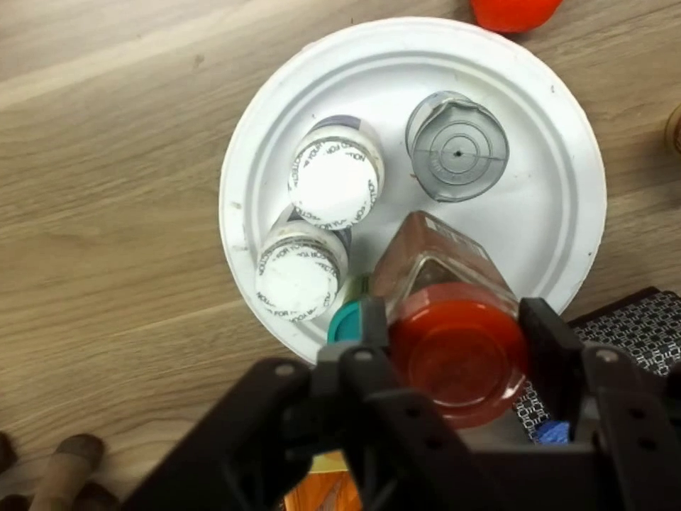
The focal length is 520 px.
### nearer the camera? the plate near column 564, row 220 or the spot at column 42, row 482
plate near column 564, row 220

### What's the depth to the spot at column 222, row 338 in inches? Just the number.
13.9

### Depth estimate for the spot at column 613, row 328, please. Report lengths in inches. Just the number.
11.9

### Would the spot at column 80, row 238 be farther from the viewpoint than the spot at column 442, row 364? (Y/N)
Y.

